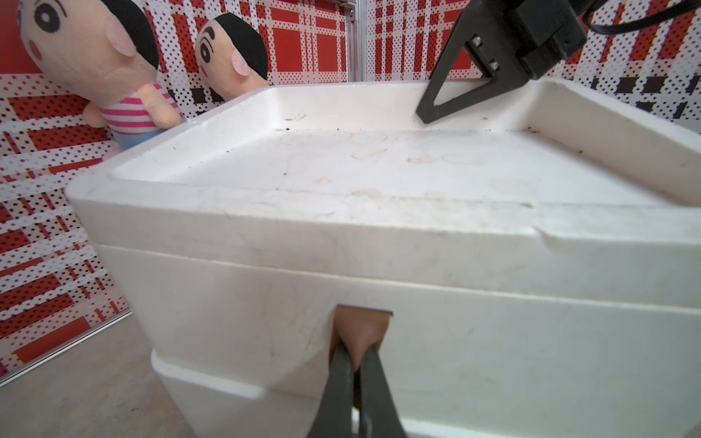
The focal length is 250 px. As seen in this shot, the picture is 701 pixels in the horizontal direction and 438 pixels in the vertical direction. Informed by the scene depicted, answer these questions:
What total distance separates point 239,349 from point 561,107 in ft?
0.863

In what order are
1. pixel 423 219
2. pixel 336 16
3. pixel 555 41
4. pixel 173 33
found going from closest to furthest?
pixel 423 219 < pixel 555 41 < pixel 173 33 < pixel 336 16

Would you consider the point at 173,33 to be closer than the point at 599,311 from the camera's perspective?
No

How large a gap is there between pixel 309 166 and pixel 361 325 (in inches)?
4.12

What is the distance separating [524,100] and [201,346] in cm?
28.7

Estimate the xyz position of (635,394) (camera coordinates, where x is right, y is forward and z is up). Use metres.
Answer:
(0.102, 0.089, -0.061)

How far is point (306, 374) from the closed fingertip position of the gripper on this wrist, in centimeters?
3.4

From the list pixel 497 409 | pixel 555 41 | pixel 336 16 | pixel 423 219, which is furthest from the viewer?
pixel 336 16

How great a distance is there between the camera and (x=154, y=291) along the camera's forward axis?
0.112 metres

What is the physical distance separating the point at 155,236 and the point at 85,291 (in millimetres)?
439

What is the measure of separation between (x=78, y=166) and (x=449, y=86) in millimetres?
469

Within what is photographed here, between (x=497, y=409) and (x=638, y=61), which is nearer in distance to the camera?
(x=497, y=409)

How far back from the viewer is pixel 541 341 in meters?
0.086

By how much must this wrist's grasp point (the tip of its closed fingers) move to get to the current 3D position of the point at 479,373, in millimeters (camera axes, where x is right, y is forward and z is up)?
(49, 1, -7)

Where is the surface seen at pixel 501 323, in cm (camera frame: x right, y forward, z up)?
(5.1, 8.5, -3.5)

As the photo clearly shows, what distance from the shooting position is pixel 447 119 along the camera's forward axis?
227 millimetres

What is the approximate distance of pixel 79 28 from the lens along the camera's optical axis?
0.222 meters

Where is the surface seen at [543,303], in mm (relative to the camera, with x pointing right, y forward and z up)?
(61, 80, -27)

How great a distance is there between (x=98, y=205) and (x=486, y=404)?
17.5 cm

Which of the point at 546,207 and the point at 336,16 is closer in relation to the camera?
the point at 546,207

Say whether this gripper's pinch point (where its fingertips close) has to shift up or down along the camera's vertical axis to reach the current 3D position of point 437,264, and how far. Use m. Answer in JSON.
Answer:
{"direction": "up", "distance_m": 0.036}

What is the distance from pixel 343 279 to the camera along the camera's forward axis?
8.9 cm

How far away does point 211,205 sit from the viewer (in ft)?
0.293

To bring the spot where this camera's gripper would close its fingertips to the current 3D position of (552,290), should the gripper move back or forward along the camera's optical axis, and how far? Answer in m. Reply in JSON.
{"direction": "back", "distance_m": 0.017}

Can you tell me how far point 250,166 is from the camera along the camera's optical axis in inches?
6.47

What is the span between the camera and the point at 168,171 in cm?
14.2

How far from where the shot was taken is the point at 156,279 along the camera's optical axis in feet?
0.356
